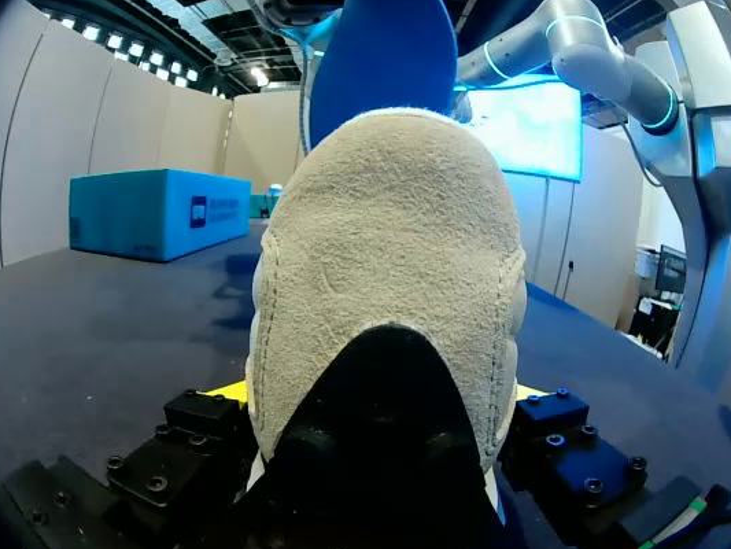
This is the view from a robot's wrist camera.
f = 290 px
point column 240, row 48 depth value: 4.22 m.
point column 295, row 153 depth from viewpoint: 2.32 m.
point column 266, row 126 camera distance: 2.34 m.
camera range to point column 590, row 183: 1.81 m.
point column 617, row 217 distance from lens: 1.77 m.
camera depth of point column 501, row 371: 0.06 m.
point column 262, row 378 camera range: 0.07 m.
